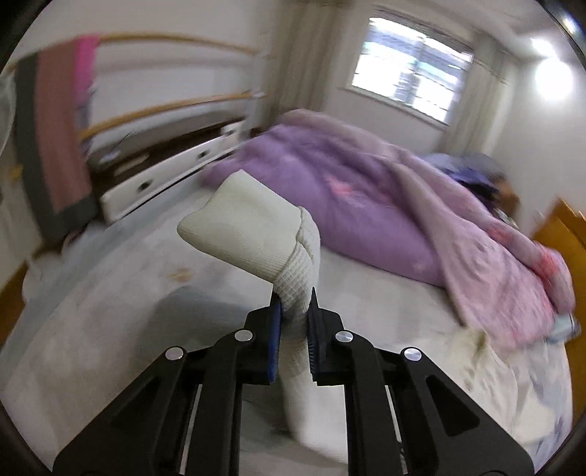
**Question:** Does the point at 453,155 appear closer to the camera than the point at 199,291 in this picture? (yes/no)
**Answer:** No

**Question:** How far apart are the point at 381,140 and the point at 300,122 in real space, point to point?
**Answer:** The distance is about 0.415 meters.

**Question:** Is the point at 300,122 more distant from the camera than 0.7 meters? (yes/no)
**Answer:** Yes

**Question:** Could you estimate how far the point at 293,73 is from the camera?
**Answer:** The depth is 2.336 meters.

**Question:** Report the depth value at the point at 383,74.
**Answer:** Maybe 2.194 meters.

**Question:** camera distance: the point at 183,243 less than the point at 381,140? (yes/no)
**Answer:** Yes

**Question:** I'd like to know the distance between the point at 183,243 and the point at 453,155.
**Answer:** About 3.005 meters.

